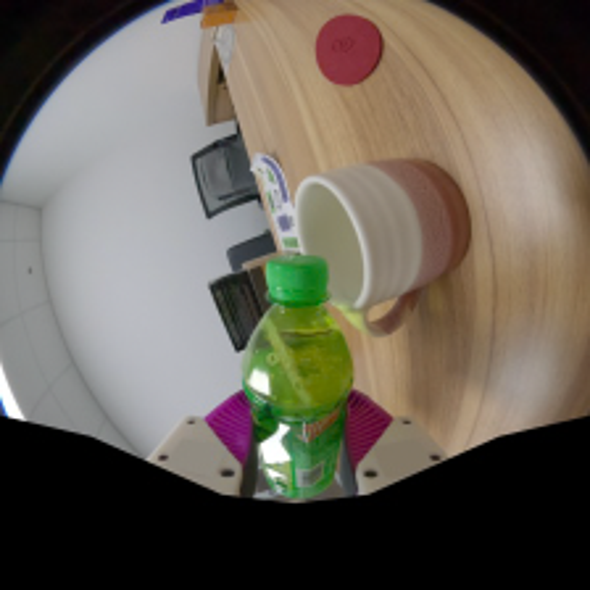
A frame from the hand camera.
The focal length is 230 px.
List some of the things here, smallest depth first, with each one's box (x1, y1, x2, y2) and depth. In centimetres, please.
white and pink mug: [295, 161, 471, 337], 9.1 cm
black office chair: [192, 132, 261, 219], 99.1 cm
black office chair: [227, 232, 277, 271], 131.2 cm

